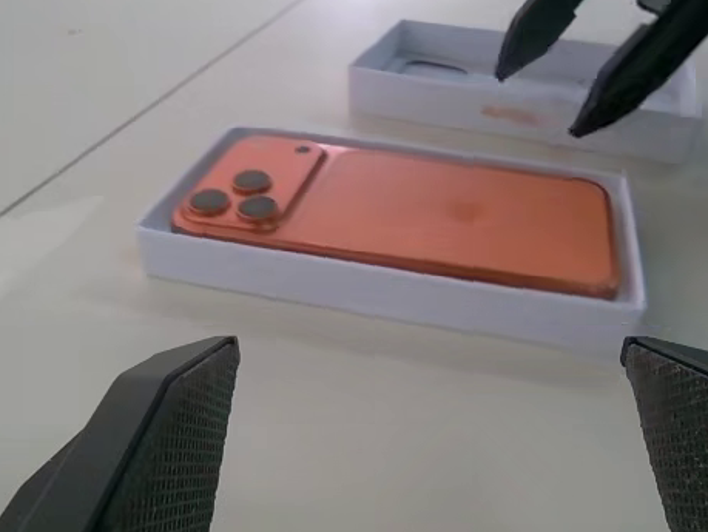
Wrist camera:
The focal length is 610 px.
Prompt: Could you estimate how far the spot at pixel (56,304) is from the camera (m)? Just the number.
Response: 0.236

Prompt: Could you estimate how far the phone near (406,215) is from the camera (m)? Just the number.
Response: 0.234

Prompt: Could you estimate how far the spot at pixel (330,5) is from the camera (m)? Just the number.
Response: 0.552

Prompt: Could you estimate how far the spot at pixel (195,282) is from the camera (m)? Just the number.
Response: 0.244

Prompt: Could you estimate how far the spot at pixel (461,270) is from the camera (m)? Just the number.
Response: 0.211

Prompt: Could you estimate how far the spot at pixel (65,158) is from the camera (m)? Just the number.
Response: 0.323

